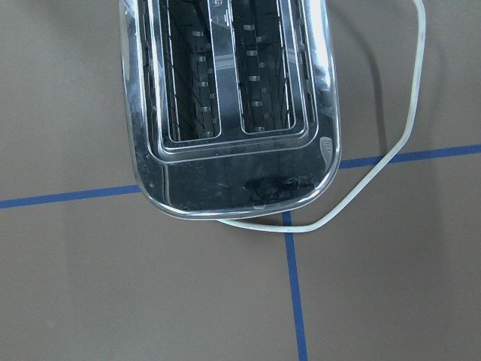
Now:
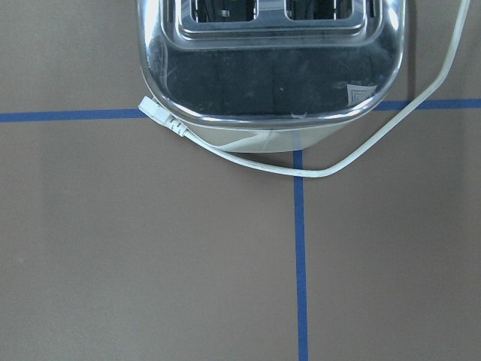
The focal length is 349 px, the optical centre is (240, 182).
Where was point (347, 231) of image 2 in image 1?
[338, 279]
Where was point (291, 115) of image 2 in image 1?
[253, 207]
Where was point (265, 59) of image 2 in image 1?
[229, 165]
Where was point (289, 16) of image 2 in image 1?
[245, 131]
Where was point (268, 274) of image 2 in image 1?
[269, 323]
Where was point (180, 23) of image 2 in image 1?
[162, 143]
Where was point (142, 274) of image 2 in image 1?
[157, 330]
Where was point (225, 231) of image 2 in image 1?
[228, 286]
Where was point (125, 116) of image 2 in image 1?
[135, 191]
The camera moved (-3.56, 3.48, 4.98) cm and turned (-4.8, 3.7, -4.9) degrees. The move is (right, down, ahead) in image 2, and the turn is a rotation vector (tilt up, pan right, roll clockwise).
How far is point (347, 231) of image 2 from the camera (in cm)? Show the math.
Same point in image 1: (338, 279)
Lens distortion: small
Corrected for the turn = (338, 279) rotated by (4.8, -3.7, 4.9) degrees = (305, 254)
Disparity in x = 305 − 347 = -42 px
Pixels from centre = 305 − 240 = 65 px
Depth = (focal length × move right − pixels from centre × move ahead) / disparity = (349 × (-3.56) − 65 × 4.98) / (-42) = (-1242.44 − 323.7) / (-42) = -1566.14 / (-42) = 37.3 cm
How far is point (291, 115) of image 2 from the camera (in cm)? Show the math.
Same point in image 1: (253, 207)
Lens distortion: small
Corrected for the turn = (253, 207) rotated by (4.8, -3.7, 4.9) degrees = (230, 178)
Disparity in y = 178 − 115 = 63 px
Pixels from centre = 178 − 182 = -4 px
Depth = (focal length × move down − pixels from centre × move ahead) / disparity = (349 × 3.48 − (-4) × 4.98) / 63 = (1214.52 − (-19.92)) / 63 = 1234.44 / 63 = 19.6 cm
